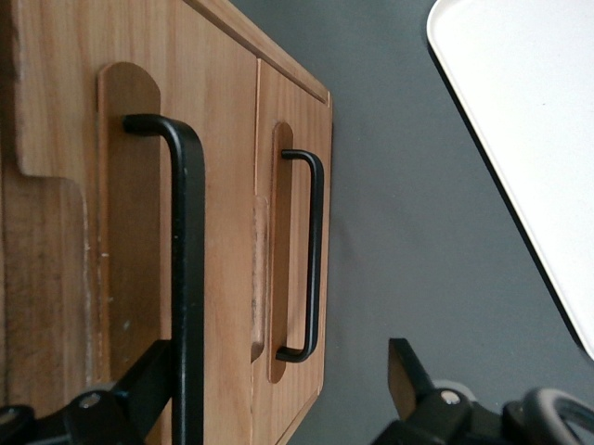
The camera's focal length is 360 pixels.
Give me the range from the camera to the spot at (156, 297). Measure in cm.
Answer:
16.0 centimetres.
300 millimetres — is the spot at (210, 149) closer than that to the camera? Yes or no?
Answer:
Yes.
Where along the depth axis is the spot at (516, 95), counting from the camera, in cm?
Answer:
33.0 centimetres.
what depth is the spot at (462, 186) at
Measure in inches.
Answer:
14.0 inches.
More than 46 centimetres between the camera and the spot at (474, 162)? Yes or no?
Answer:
No.
